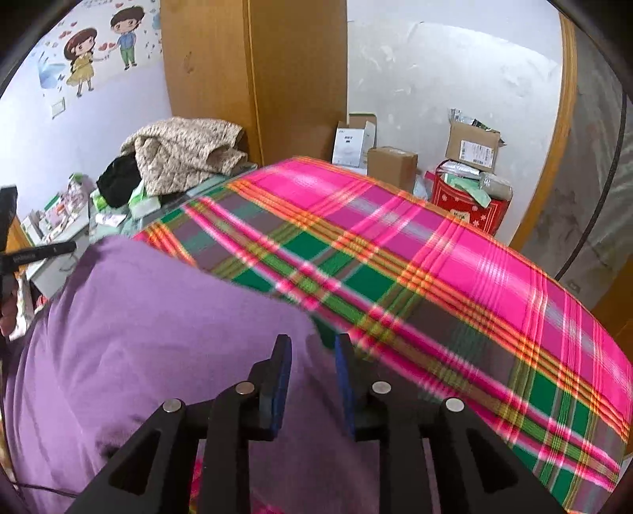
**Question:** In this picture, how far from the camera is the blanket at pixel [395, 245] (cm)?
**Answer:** 24.8

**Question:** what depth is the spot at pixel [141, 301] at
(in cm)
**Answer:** 18.6

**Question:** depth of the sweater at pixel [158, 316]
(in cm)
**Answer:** 17.7

